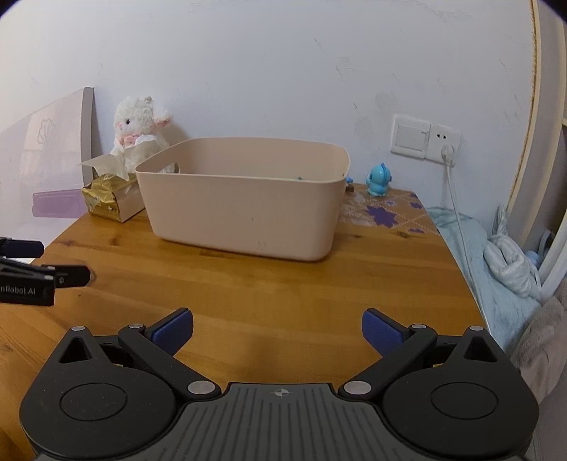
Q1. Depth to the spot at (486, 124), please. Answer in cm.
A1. 43.6 cm

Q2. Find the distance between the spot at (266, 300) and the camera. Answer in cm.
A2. 29.7 cm

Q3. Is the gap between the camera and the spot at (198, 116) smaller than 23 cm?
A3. No

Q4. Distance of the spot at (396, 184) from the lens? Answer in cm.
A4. 57.9 cm

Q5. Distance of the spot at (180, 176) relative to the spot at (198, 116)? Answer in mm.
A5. 354 mm

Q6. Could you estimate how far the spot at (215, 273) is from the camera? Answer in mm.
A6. 332 mm

